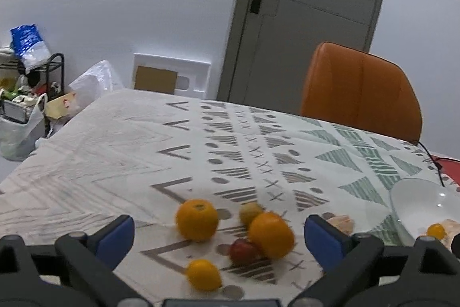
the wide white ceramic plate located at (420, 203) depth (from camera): 0.35m
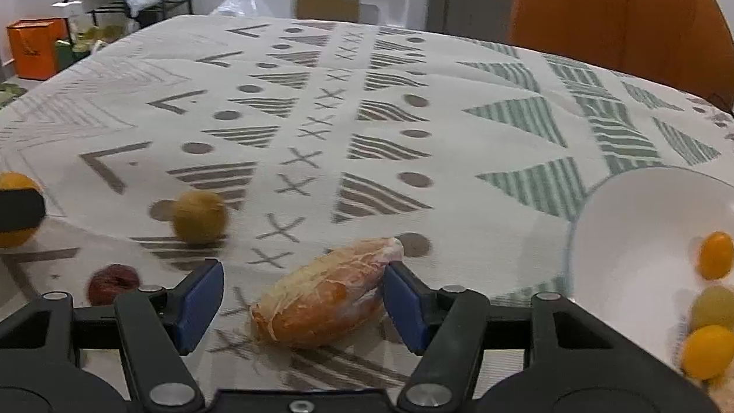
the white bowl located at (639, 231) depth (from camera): 0.17m
